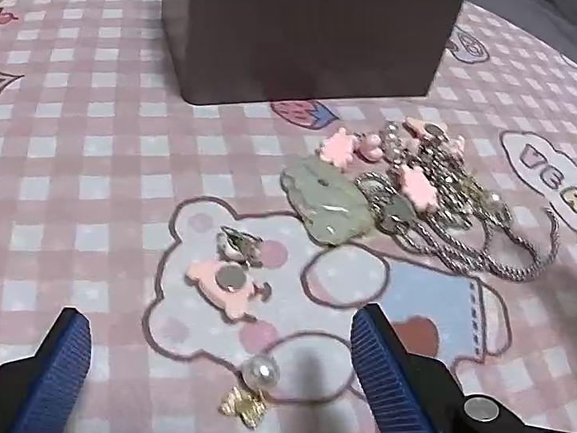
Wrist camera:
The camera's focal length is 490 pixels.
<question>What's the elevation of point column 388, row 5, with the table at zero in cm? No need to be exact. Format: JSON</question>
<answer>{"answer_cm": 6}</answer>
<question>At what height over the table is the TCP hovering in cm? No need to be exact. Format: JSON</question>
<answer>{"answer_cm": 2}</answer>
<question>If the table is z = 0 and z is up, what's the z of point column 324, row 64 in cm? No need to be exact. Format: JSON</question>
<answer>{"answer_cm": 2}</answer>
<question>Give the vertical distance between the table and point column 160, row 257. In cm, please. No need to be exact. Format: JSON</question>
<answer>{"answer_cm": 0}</answer>
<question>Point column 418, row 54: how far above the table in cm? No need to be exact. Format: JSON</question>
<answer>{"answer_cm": 3}</answer>
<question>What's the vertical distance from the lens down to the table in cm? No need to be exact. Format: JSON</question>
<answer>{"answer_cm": 14}</answer>
